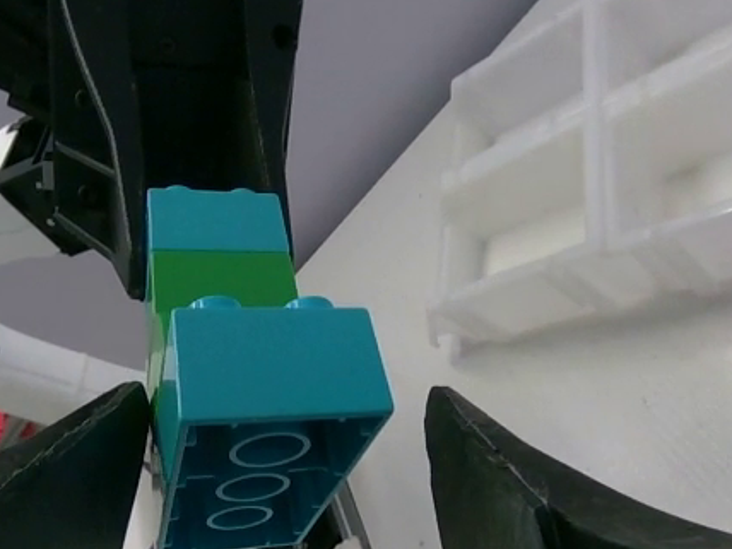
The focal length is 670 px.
From the viewpoint of this photo, the spot at <224, 276> is 14.3 centimetres away.
Measured point to point, the spot at <327, 544> and the spot at <395, 288> are 25.4 centimetres apart.
The range from the camera to the spot at <327, 544> is 56.6 centimetres.
Straight-line distance, the spot at <182, 351> to the spot at <625, 288>: 41.7 centimetres.
The vector from the spot at <224, 276> to the spot at <310, 182> has a length of 68.8 centimetres.
